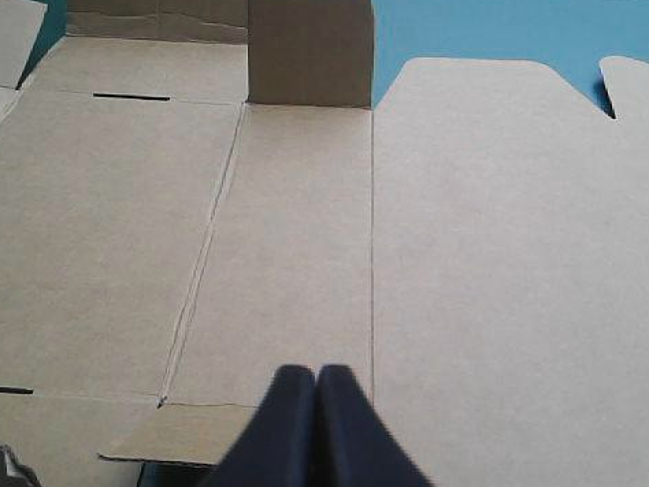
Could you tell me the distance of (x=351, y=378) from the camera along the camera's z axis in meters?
0.11

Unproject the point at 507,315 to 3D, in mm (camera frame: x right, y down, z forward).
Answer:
(99, 39, 373)

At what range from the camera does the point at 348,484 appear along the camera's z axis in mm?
82

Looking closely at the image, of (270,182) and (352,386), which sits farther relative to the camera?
(270,182)

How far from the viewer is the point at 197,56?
56.7 centimetres

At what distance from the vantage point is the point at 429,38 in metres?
0.61

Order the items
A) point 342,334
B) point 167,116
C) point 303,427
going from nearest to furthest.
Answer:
point 303,427
point 342,334
point 167,116

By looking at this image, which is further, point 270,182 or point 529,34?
point 529,34

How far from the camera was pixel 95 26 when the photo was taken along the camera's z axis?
1.896ft

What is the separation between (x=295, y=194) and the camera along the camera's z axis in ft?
1.45

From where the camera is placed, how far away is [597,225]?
0.43 m

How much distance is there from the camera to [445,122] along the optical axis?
0.51 metres

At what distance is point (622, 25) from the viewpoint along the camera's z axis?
0.65 metres

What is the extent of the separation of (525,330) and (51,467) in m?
0.24

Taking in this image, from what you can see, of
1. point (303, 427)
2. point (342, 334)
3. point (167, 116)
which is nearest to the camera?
point (303, 427)

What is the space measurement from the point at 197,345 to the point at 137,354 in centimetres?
3.0

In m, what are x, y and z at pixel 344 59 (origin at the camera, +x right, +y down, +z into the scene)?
(0.015, -0.136, 0.498)

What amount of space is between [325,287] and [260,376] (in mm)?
72

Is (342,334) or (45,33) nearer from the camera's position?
(342,334)

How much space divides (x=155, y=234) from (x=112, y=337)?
0.269ft

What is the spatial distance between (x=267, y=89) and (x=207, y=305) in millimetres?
212

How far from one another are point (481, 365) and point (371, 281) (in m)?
0.08

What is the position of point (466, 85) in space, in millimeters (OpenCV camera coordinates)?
(116, -130, 557)
